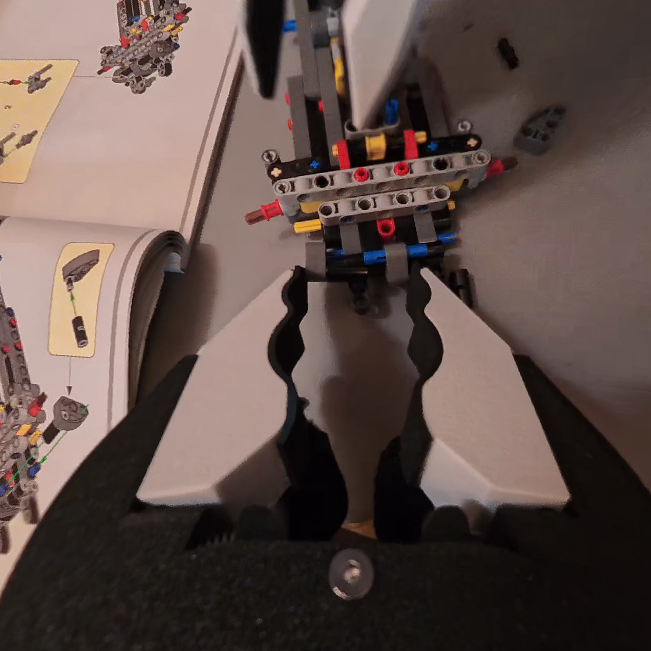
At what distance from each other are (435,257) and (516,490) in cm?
10.2

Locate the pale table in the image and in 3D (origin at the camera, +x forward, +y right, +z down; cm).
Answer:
(585, 256), at (14.6, 11.1, -2.9)

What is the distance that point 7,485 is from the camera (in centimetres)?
16.5

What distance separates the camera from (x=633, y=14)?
167 mm

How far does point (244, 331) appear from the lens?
0.340 ft

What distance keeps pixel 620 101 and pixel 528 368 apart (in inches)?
6.41

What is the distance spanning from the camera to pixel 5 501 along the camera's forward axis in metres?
0.164

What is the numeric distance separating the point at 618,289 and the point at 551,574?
13.8 cm

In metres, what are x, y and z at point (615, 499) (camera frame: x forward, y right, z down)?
(0.059, 0.050, 0.029)

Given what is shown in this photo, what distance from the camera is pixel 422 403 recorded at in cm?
7.9

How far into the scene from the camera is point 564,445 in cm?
6.8

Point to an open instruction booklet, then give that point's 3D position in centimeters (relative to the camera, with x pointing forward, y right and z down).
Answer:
(59, 113), at (21.5, -14.3, -11.7)

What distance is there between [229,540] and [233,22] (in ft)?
0.841

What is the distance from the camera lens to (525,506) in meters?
0.060

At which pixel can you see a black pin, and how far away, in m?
[507, 53], 0.170 m

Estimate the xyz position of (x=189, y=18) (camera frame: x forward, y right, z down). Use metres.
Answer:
(0.218, -0.077, -0.178)

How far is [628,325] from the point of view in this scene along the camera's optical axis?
13.7 centimetres
